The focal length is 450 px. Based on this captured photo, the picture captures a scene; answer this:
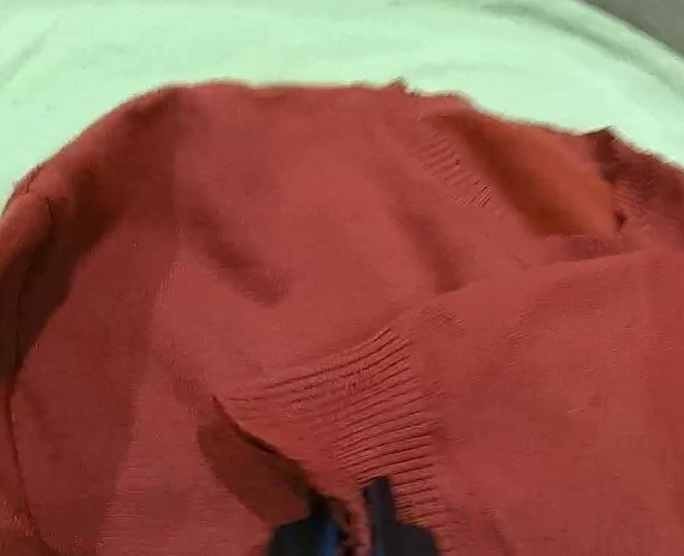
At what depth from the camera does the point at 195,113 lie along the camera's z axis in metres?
0.164

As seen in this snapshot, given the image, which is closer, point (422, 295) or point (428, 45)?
point (422, 295)

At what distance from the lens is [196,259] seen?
144mm

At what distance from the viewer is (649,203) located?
0.195 m

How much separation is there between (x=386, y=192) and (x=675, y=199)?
0.164m

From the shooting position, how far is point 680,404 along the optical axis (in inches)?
5.20

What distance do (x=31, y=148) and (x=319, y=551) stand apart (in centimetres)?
21.0

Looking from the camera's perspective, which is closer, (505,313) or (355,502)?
(355,502)

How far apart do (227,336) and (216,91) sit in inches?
4.20

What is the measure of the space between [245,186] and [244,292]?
0.042m

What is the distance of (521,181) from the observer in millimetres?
179

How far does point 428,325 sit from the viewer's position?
12.9cm

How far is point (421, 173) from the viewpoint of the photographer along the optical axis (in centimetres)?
17.5

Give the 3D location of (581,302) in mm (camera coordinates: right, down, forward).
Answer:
(84, 5, 143)

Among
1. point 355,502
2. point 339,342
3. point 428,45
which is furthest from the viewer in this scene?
point 428,45

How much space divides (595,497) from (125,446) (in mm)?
142

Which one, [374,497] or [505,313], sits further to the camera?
[505,313]

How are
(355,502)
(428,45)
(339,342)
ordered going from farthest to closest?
1. (428,45)
2. (339,342)
3. (355,502)

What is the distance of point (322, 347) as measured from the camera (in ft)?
0.423

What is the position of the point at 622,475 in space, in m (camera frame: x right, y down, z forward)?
(0.092, 0.060, 0.114)

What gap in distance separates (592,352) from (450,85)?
164 millimetres

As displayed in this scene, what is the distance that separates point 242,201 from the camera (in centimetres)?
15.3

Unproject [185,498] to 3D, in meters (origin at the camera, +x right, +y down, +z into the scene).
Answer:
(-0.043, 0.057, 0.105)
